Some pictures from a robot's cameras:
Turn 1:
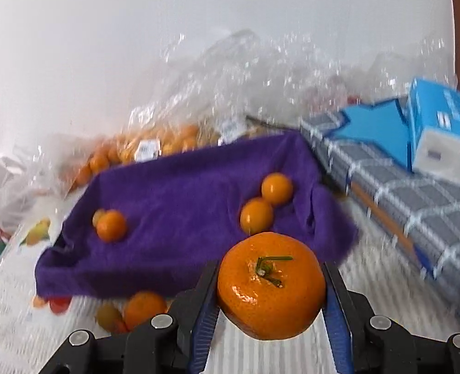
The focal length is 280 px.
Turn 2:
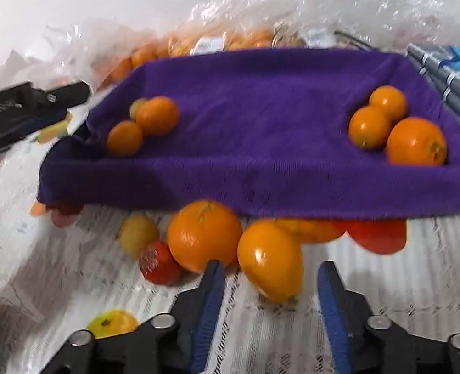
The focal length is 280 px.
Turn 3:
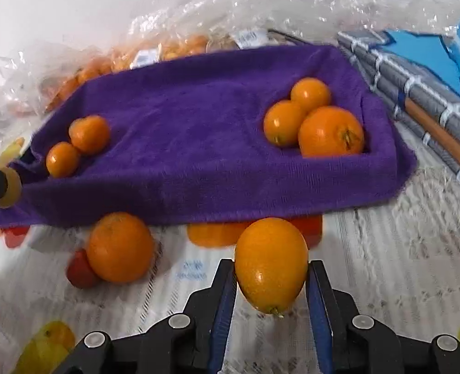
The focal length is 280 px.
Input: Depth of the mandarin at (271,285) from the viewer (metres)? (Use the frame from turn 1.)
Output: 0.094
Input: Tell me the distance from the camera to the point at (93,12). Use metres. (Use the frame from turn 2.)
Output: 0.464
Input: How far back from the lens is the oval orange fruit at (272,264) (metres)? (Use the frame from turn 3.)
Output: 0.100
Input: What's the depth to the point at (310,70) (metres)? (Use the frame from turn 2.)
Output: 0.289
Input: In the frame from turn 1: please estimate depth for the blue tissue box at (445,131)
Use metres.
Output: 0.214
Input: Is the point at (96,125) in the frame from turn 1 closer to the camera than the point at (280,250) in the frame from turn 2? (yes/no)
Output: No.
